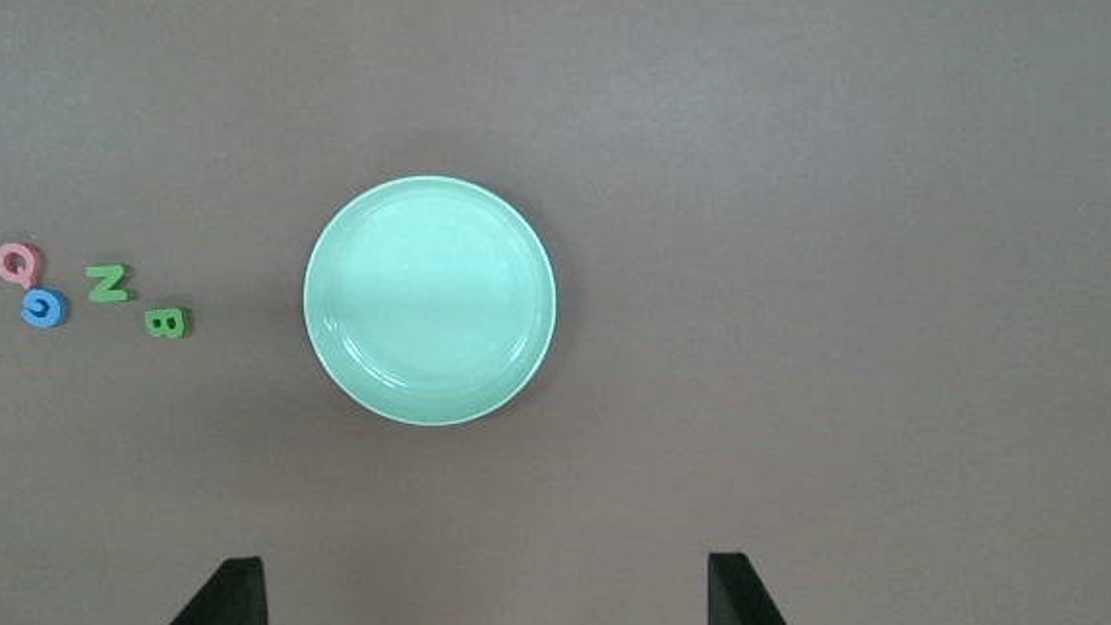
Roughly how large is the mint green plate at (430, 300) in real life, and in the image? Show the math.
Physical size ≈ 19.6 cm
Edge pixels: (304, 300), (554, 300)
Apparent size = 554 - 304 = 250 px
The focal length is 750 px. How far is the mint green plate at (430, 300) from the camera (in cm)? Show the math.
Distance from the camera = focal length * physical size / apparent size = 750 * 19.6 / 250 = 58.8 cm
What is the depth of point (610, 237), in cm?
60.3
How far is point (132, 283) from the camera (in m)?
0.61
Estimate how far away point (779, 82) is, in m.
0.58
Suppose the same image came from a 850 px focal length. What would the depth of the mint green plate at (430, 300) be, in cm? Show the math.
Distance from the camera = focal length * physical size / apparent size = 850 * 19.6 / 250 = 66.6 cm
